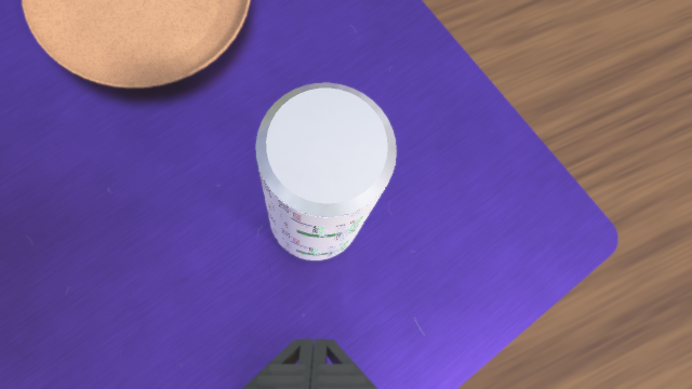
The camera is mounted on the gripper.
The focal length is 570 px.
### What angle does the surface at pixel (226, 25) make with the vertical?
70 degrees.

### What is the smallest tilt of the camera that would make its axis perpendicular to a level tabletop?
15 degrees.

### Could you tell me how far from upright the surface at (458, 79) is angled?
90 degrees.

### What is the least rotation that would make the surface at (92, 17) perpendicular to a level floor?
90 degrees.

